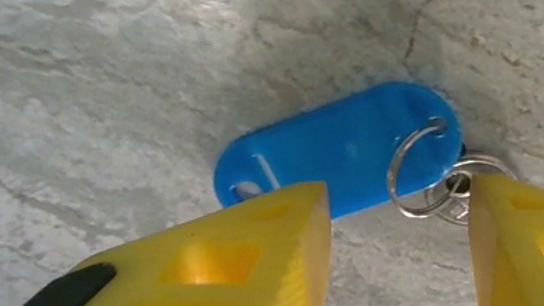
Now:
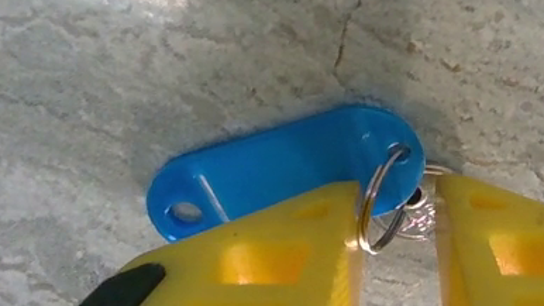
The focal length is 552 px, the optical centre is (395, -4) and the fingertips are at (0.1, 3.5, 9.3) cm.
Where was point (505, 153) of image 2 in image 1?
out of view
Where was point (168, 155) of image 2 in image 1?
[241, 135]
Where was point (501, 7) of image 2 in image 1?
out of view
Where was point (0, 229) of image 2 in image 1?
[105, 196]
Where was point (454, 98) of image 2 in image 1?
[514, 90]
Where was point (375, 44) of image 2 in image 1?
[442, 38]
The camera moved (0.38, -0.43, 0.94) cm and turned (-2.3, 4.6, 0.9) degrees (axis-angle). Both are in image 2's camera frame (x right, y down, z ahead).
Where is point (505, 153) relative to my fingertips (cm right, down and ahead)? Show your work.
Match in image 1: out of view, so can't triangulate
Depth ≈ 9.9 cm
Right of the camera = (x − centre x) × depth / focal length = (505 − 395) × 9.9 / 552 = 2.0 cm
Down from the camera = (y − centre y) × depth / focal length = (153 − (-4)) × 9.9 / 552 = 2.8 cm
From the fingertips = (right, down, depth) − fingertips = (2.0, 2.8, 9.9) − (0.1, 3.5, 9.3) = (1.9, -0.7, 0.6) cm
Would closing now pinch that exact spot? maybe
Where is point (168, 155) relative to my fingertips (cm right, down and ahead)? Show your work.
Match in image 1: (241, 135)
Lens distortion: small
Corrected for the turn = (241, 135) rotated by (2.3, -4.6, -0.9) degrees = (196, 118)
Parallax in y = 118 − 155 = -37 px
Pixels from centre = 118 − (-4) = 122 px
Depth = (focal length × move down − pixels from centre × move ahead) / parallax = (552 × (-0.43) − 122 × 0.94) / (-37) = (-237.36 − 114.68) / (-37) = -352.04 / (-37) = 9.5 cm
Right of the camera = (x − centre x) × depth / focal length = (168 − 395) × 9.5 / 552 = -3.9 cm
Down from the camera = (y − centre y) × depth / focal length = (155 − (-4)) × 9.5 / 552 = 2.7 cm
From the fingertips = (right, down, depth) − fingertips = (-3.9, 2.7, 9.5) − (0.1, 3.5, 9.3) = (-4.0, -0.8, 0.2) cm
Would closing now pinch that exact spot? maybe
